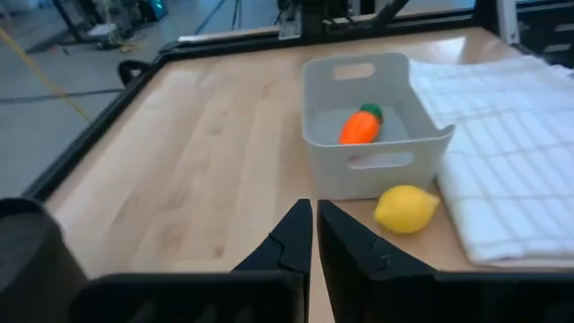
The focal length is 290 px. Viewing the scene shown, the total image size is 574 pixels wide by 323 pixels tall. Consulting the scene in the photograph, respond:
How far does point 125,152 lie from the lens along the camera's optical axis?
0.431m

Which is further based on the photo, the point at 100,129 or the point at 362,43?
the point at 362,43

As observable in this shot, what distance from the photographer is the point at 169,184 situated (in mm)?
365

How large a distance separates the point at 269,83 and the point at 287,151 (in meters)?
0.202

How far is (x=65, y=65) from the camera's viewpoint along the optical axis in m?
3.324

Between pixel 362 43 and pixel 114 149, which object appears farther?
pixel 362 43

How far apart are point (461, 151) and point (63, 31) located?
5296mm

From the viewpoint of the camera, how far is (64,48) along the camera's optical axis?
3.821 meters

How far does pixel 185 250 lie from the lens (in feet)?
0.943

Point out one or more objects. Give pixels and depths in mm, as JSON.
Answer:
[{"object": "orange carrot", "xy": [359, 126], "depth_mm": 343}]

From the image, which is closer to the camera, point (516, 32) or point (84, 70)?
point (516, 32)

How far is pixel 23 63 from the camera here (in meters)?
3.556

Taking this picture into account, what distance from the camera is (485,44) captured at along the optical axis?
0.538 metres

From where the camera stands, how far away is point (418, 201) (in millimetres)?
249

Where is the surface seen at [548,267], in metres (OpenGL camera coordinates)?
(0.204, -0.081, -0.226)

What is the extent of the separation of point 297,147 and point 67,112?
9.403 ft

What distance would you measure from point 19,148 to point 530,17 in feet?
9.651

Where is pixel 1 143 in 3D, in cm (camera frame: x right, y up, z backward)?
(-222.1, 16.5, -222.0)
